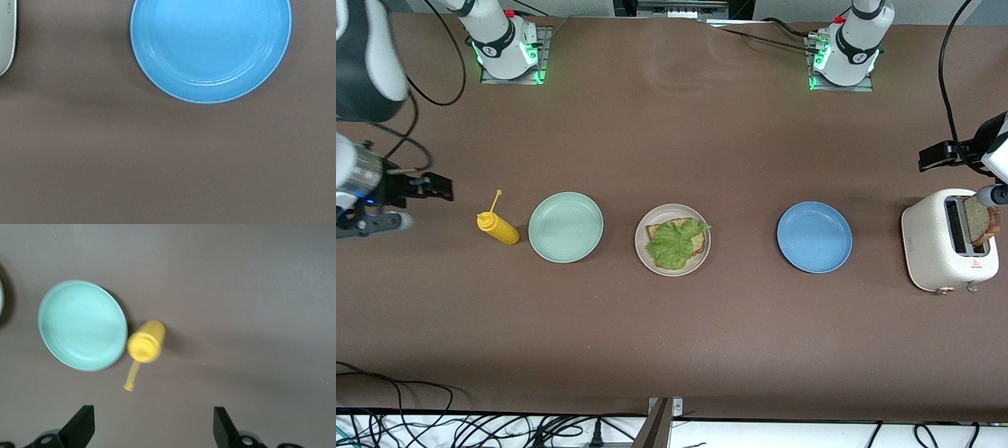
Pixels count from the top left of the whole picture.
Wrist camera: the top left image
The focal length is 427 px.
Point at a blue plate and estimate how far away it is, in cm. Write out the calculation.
Location: (212, 22)
Endpoints: (130, 24), (291, 24)
Apparent size = 291 − 130 = 161 px
True size ≈ 19.9 cm
Distance = focal length × true size / apparent size = 427 × 19.9 / 161 = 52.8 cm
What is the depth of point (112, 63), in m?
0.57
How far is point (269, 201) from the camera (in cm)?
62.7
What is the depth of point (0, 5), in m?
0.47
